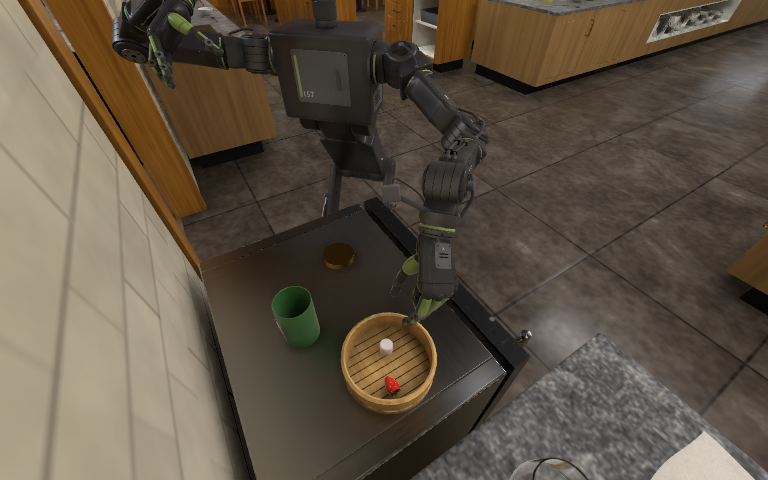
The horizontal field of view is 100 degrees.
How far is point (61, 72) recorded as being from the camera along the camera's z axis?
0.54 m

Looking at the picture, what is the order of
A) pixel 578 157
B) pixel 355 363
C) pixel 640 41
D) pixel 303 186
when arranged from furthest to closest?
1. pixel 640 41
2. pixel 578 157
3. pixel 303 186
4. pixel 355 363

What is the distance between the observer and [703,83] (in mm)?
3984

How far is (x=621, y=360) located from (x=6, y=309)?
87.1 cm

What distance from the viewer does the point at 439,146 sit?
2934 mm

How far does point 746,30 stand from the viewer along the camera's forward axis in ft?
18.82

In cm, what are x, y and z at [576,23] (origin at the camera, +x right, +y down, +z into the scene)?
(194.6, -218.9, 328.3)

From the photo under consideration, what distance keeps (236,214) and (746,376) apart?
291.6 cm

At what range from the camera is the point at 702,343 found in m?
1.59

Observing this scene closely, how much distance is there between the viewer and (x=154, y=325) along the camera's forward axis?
18.43 inches

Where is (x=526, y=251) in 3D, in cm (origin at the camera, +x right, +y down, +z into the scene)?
(88.9, 7.2, 202.6)

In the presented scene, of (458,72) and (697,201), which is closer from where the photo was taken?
(697,201)

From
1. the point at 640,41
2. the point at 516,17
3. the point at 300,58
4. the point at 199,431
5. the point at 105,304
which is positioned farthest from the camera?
the point at 640,41

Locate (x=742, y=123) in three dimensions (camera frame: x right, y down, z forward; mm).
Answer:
(3570, -1160, 3234)

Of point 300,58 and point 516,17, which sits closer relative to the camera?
point 300,58

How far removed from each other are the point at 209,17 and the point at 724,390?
417.5cm

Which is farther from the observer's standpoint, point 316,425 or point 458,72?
point 458,72

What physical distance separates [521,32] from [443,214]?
3.91 metres

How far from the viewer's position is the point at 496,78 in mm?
4004

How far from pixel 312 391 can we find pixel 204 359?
237 mm

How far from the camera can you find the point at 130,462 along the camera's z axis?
28.3 cm

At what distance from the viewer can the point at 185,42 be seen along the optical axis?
35.04 inches

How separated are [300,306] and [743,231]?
116.22 inches
